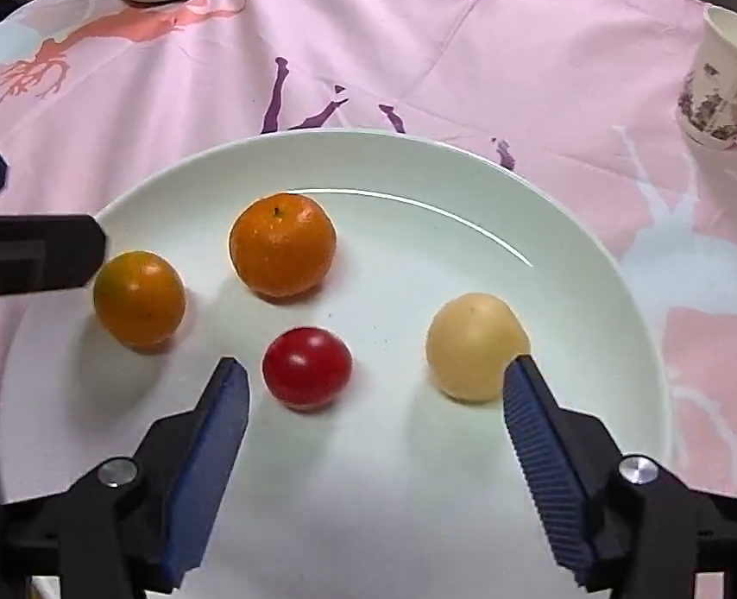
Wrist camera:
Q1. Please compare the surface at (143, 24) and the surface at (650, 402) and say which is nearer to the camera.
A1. the surface at (650, 402)

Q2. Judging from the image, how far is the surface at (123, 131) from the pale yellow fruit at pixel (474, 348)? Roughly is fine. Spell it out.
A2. ten inches

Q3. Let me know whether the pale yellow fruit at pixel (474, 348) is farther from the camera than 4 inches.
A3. yes

